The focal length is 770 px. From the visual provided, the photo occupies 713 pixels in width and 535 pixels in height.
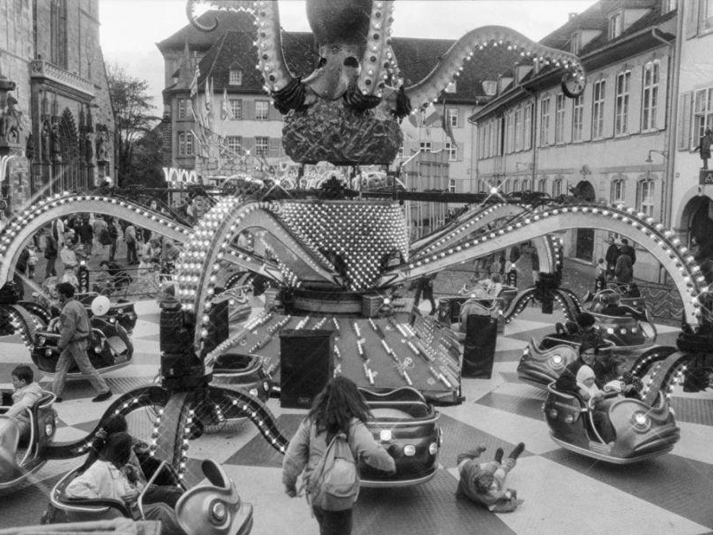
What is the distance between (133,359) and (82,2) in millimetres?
42692

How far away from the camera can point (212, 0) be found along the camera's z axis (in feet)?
35.3

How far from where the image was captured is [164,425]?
6.35m

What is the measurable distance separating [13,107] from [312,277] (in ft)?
87.9

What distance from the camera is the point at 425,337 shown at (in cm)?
1116

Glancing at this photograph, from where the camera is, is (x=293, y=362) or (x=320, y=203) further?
(x=320, y=203)

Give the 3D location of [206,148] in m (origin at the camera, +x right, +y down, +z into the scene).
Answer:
(-5.96, -4.72, 30.53)

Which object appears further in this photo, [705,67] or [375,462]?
[705,67]

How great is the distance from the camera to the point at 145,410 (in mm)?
8755

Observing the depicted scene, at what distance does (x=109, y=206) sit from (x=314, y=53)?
3876mm

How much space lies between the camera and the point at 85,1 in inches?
1923

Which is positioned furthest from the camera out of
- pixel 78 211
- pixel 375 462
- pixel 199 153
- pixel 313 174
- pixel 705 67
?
pixel 199 153

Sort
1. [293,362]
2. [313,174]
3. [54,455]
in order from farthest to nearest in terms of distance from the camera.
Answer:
1. [313,174]
2. [293,362]
3. [54,455]

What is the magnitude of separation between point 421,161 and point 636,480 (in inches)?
1032

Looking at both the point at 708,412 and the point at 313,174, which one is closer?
the point at 708,412

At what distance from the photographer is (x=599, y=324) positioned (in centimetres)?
1214

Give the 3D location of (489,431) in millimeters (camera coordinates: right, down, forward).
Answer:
(1500, 1853, 8759)

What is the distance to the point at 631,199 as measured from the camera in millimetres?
25884

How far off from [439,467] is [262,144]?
51923 millimetres

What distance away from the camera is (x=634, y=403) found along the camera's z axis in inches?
296

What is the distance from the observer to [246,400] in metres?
6.87

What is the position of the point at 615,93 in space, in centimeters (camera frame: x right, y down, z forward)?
(912, -615, 2732)

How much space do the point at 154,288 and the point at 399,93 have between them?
31.0 ft
